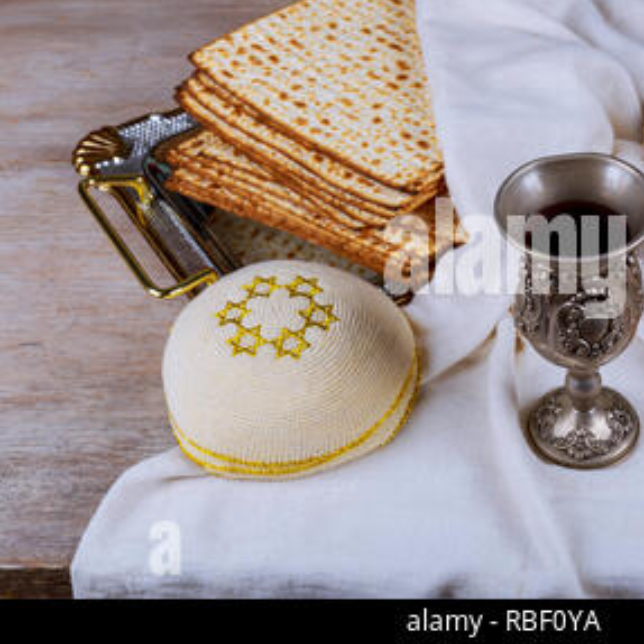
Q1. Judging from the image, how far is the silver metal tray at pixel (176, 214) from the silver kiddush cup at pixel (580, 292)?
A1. They're about 31.6 cm apart.

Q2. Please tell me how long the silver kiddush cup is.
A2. It measures roughly 14.9 cm.

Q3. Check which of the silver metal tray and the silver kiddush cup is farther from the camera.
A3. I'd go with the silver metal tray.

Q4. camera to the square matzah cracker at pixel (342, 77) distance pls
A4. It's about 93.9 cm away.

